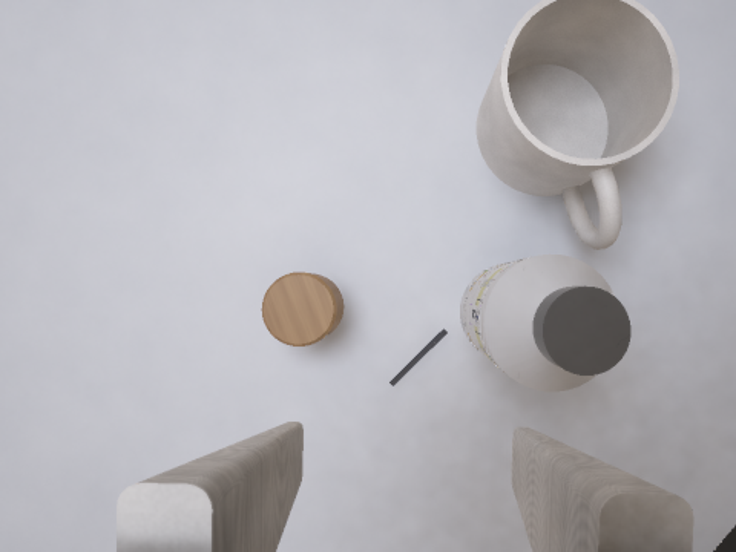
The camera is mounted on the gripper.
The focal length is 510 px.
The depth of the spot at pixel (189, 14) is 30.7 centimetres.
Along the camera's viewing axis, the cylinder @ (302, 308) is 26.3 centimetres out.
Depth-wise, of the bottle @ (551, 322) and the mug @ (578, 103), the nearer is the bottle.
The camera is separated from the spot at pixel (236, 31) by 30.5 centimetres.
